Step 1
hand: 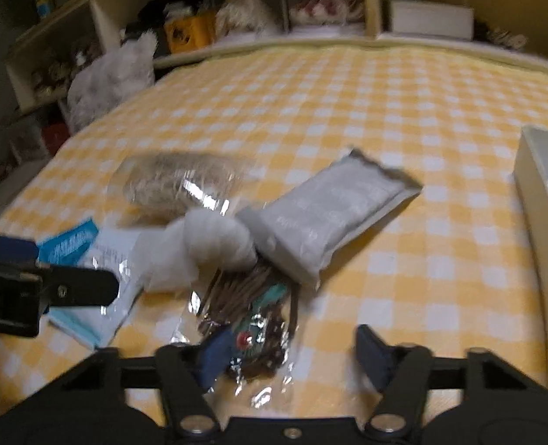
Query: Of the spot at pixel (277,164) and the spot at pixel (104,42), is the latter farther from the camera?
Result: yes
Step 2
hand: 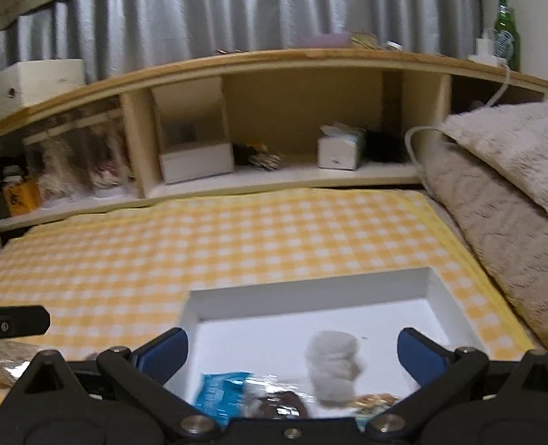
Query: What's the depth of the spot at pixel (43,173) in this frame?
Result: about 0.741 m
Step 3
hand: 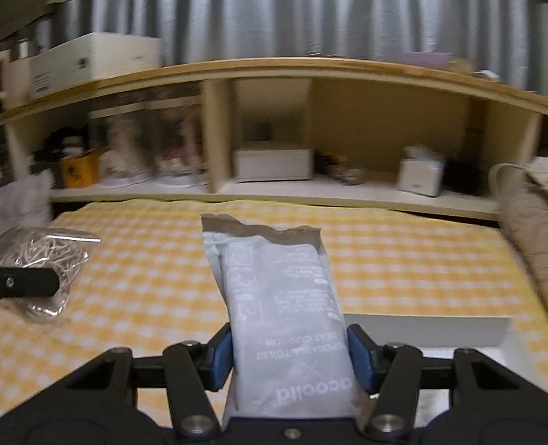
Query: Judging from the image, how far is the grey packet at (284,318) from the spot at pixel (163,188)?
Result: about 0.705 m
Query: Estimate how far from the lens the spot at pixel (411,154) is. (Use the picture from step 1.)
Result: about 0.276 m
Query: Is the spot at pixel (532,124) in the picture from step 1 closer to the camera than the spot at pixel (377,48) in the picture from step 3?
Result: yes
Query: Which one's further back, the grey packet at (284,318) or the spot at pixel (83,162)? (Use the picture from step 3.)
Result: the spot at pixel (83,162)
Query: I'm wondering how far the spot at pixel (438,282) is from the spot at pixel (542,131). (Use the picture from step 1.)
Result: about 0.179 m
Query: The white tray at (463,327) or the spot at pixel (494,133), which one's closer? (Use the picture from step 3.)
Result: the white tray at (463,327)
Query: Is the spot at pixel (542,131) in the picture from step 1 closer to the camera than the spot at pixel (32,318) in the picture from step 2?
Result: no
